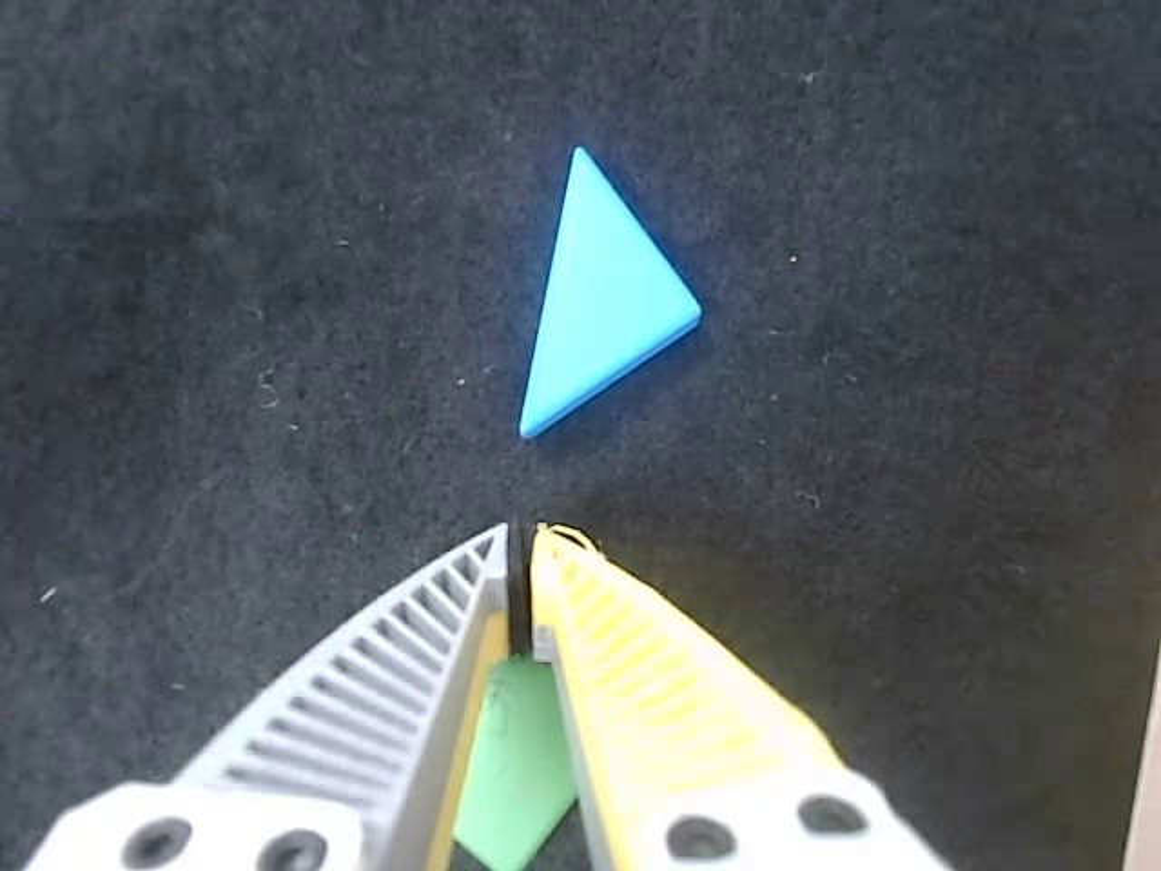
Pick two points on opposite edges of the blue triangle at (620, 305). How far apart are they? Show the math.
Actual span: about 2.4 cm
Edge pixels: (545, 291), (698, 321)
Span in the image = sqrt((698 - 545)^2 + (321 - 291)^2) = 156 px
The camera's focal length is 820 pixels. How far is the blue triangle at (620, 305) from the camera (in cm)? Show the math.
Distance from the camera = focal length * actual span / span in the image = 820 * 2.4 / 156 = 12.6 cm
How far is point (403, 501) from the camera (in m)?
0.135
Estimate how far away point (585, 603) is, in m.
0.111
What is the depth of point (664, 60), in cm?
13.7
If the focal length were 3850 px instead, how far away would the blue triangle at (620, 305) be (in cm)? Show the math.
Distance from the camera = focal length * actual span / span in the image = 3850 * 2.4 / 156 = 59.2 cm
